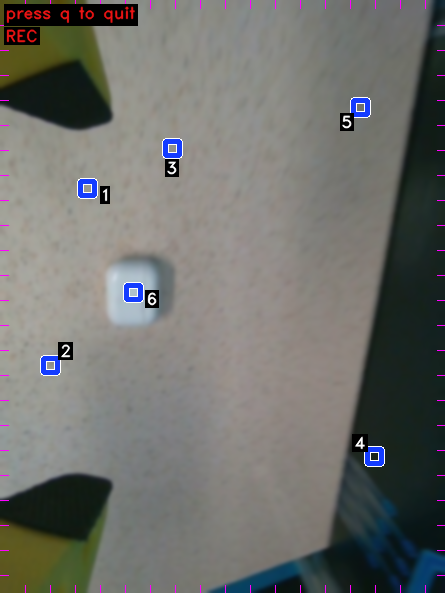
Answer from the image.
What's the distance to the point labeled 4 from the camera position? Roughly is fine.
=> 46 centimetres
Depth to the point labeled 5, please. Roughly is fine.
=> 31 centimetres
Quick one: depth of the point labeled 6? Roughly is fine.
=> 30 centimetres
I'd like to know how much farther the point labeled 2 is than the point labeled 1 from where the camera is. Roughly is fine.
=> 5 centimetres
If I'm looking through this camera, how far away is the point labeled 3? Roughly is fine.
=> 28 centimetres
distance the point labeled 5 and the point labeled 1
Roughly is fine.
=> 24 centimetres
